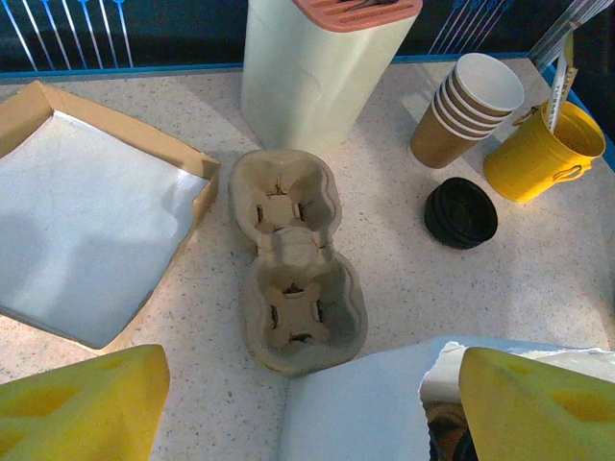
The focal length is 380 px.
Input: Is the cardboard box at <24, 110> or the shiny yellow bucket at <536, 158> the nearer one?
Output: The cardboard box is in front.
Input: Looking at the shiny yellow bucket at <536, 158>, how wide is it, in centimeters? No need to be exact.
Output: About 9 cm.
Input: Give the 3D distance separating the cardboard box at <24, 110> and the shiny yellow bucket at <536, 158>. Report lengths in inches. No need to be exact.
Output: Best guess: 24 in.
